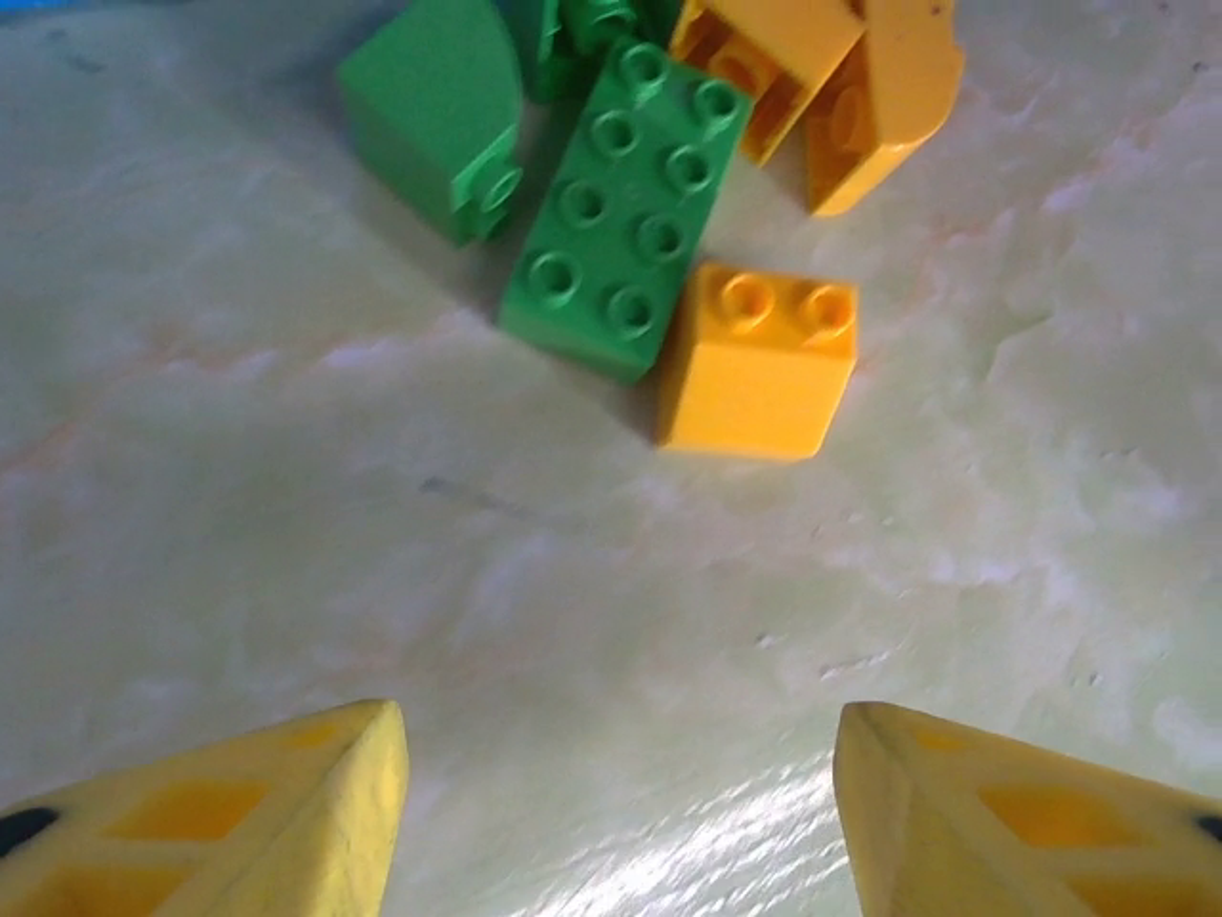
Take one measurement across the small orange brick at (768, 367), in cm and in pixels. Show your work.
True size ≈ 3.6 cm
Edge pixels: (665, 352), (848, 380)
Size in the image = sqrt((848 - 665)^2 + (380 - 352)^2) = 185 px
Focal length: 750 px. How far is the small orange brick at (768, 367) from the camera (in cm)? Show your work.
Depth = focal length * true size / size in the image = 750 * 3.6 / 185 = 14.6 cm
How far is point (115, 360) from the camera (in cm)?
14.6
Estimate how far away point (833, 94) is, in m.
0.166
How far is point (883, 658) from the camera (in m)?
0.166
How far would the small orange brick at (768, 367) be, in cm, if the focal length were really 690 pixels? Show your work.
Depth = focal length * true size / size in the image = 690 * 3.6 / 185 = 13.4 cm
